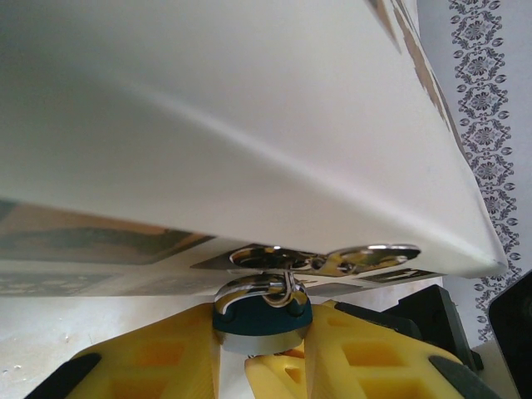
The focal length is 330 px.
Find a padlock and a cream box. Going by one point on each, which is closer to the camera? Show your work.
Padlock: pixel (262, 317), depth ≈ 7.9 cm
Cream box: pixel (250, 134), depth ≈ 3.8 cm
Comparison: 3.8 < 7.9
Answer: cream box
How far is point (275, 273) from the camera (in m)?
0.08
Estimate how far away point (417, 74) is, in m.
0.09
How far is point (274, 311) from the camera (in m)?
0.08
